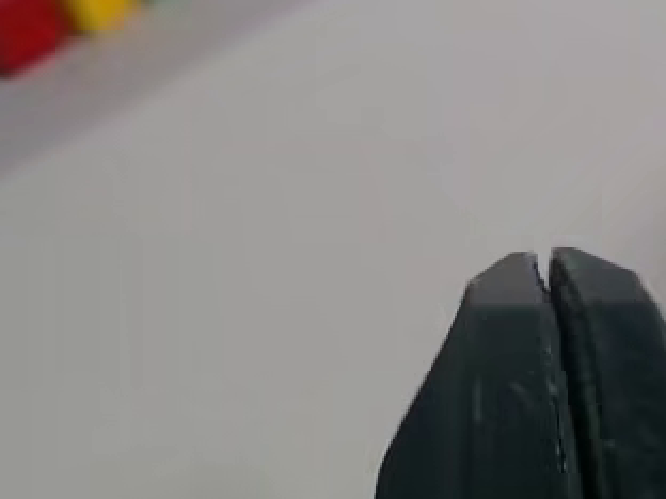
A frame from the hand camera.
How far from the camera would you say the point at (541, 487) is?
[1] 0.06 m
[2] 0.03 m
-> [1]
What distance separates the point at (541, 487) from the point at (54, 158)?
[1] 1.36 m
[2] 0.57 m
[3] 0.37 m
[4] 0.88 m
-> [3]
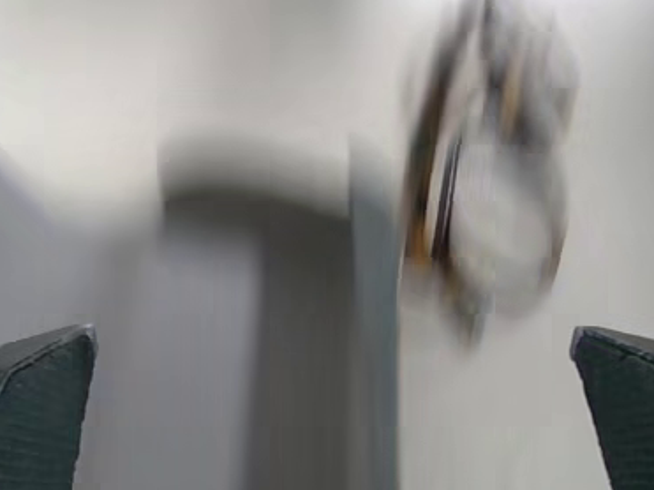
How far from the camera would you say the point at (438, 289) is?
[1] 0.19 m
[2] 0.10 m
-> [1]
What distance separates the point at (74, 371) from the point at (300, 341)?
[1] 0.08 m
[2] 0.17 m
[3] 0.71 m
[4] 0.35 m
-> [1]
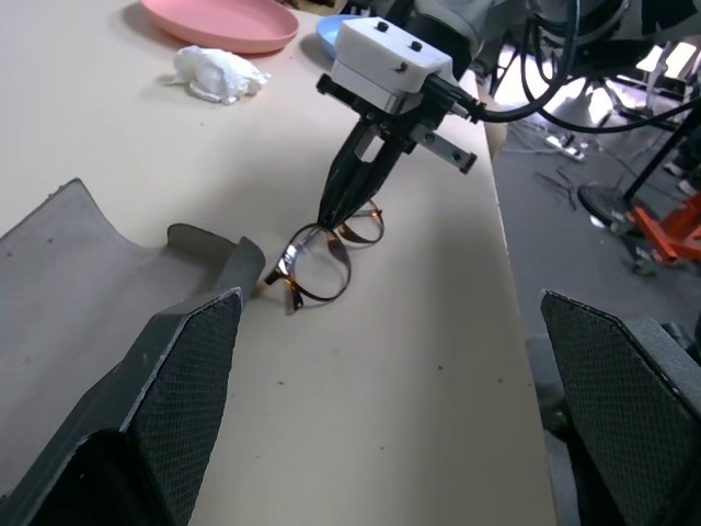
How far from the camera would you say the point at (177, 345) is?
[1] 0.02 m
[2] 0.07 m
[3] 0.01 m
[4] 0.03 m
-> [2]
What distance separates the point at (326, 382) from the point at (159, 460)?
[1] 0.29 m
[2] 0.50 m
[3] 0.17 m
[4] 0.85 m
-> [3]
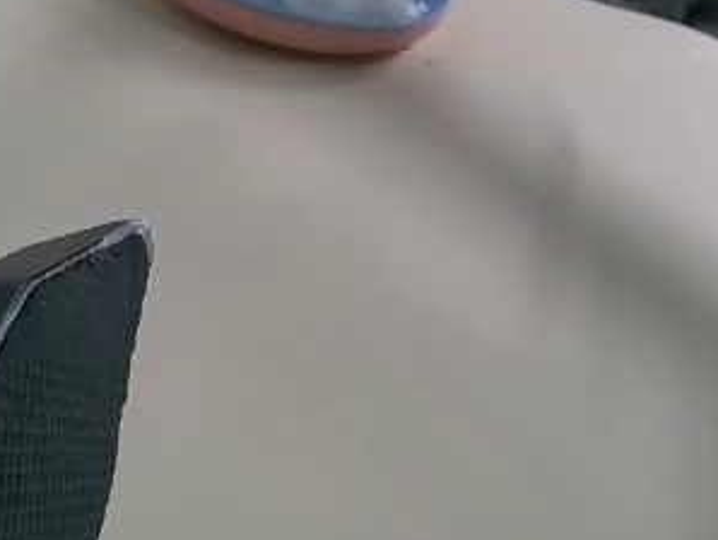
How far from the camera would you say the point at (548, 87) is?
[1] 0.54 m
[2] 1.09 m
-> [1]
What distance separates the point at (548, 87) from the point at (408, 182)?
[1] 0.05 m
[2] 0.28 m
[3] 0.16 m
[4] 0.09 m
-> [3]
